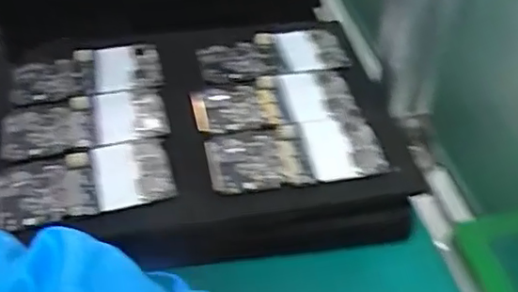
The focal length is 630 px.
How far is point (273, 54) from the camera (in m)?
0.583
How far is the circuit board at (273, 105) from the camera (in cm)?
54.0
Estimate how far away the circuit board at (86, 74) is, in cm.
56.1
